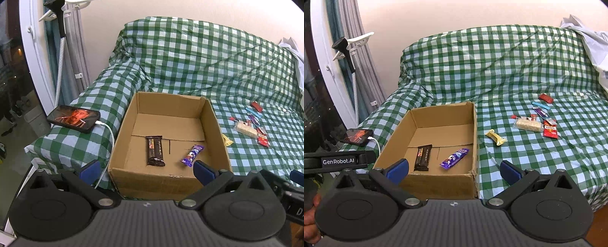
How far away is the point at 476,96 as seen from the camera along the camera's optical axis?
77.9 cm

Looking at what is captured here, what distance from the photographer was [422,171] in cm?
43.6

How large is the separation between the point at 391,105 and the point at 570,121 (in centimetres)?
82.8

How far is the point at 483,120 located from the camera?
652 millimetres

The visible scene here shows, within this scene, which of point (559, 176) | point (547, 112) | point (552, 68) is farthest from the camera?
point (552, 68)

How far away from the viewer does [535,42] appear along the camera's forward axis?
2.032ft

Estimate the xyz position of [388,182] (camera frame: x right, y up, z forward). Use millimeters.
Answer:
(-39, -32, 72)

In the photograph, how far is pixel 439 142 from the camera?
1.786ft

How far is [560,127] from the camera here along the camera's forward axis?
0.49m

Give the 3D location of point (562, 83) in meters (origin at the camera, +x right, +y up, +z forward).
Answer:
(0.667, 0.268, 0.658)

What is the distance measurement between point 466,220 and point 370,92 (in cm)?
106.8

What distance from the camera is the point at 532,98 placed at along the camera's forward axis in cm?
70.6

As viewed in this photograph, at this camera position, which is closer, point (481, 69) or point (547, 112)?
point (547, 112)

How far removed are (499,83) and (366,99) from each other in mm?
900

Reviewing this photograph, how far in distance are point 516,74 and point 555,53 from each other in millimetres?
312

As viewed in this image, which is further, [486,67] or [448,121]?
[486,67]

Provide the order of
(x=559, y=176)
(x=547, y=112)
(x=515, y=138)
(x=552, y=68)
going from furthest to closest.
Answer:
1. (x=552, y=68)
2. (x=547, y=112)
3. (x=515, y=138)
4. (x=559, y=176)

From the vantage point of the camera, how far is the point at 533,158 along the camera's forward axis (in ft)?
1.34

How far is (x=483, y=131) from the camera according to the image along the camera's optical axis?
1.931 feet

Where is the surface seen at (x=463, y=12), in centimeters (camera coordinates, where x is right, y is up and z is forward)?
(5.8, 73.1, 68.6)

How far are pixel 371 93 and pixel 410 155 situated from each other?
26.81 inches

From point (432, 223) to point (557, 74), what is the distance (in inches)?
37.15

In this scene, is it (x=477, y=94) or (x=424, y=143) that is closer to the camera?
(x=424, y=143)
